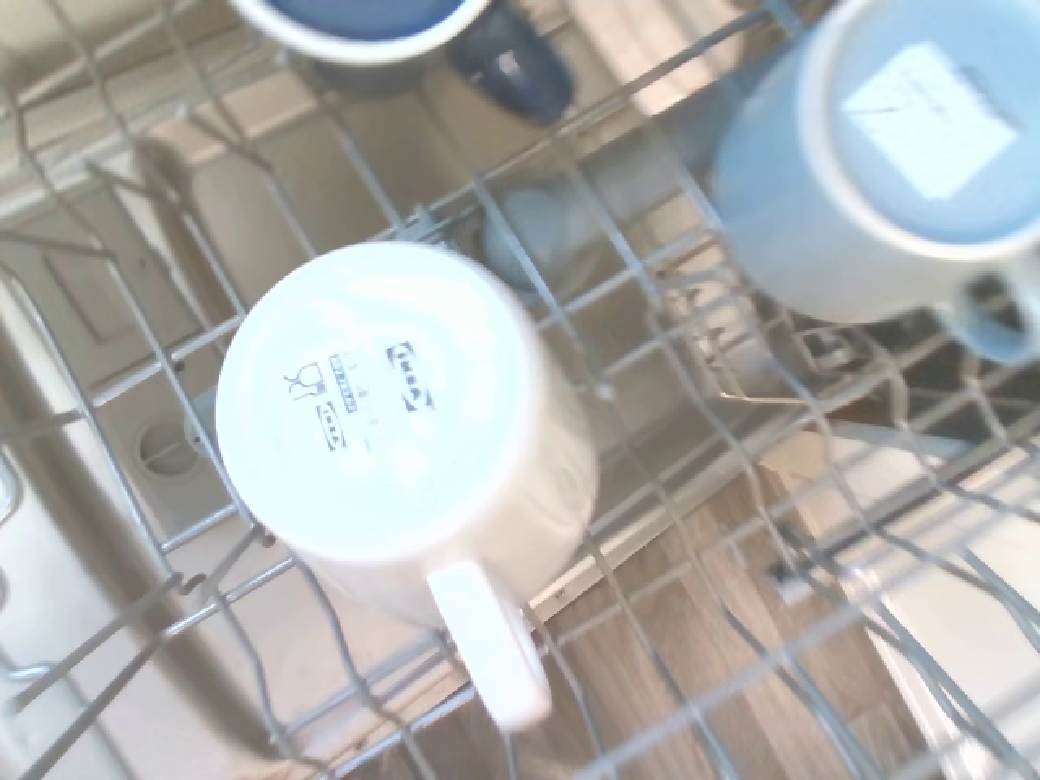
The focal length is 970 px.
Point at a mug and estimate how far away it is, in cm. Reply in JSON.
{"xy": [402, 429], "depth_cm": 24.3}
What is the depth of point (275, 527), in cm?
24.2
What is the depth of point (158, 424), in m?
0.555
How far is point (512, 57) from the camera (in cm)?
28.1
